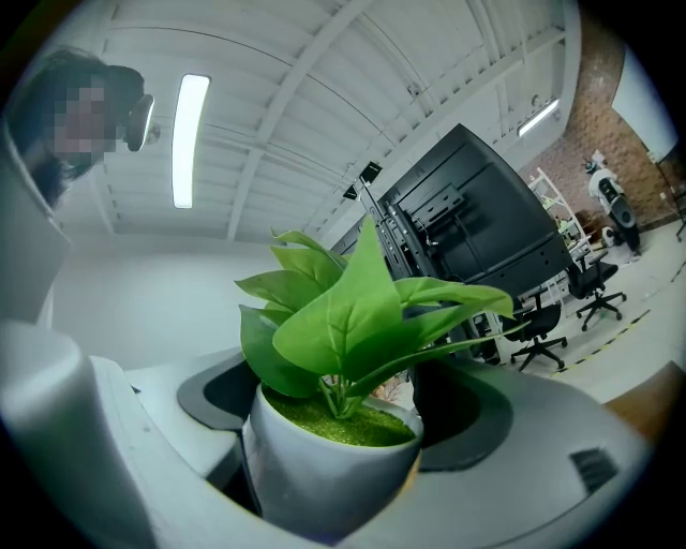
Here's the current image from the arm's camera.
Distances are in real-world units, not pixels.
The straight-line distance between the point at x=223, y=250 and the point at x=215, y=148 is 1.45 meters.
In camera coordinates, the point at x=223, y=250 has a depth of 2.16 meters.
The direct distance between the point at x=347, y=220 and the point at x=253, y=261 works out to 1.66 meters.
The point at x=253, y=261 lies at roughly 2.35 meters from the camera.
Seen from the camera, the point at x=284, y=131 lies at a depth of 1.30 meters.
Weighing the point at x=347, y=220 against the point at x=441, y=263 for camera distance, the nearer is the point at x=441, y=263.
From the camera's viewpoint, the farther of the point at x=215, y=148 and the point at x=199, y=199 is the point at x=199, y=199.
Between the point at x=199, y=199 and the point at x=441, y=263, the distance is 2.62 meters.
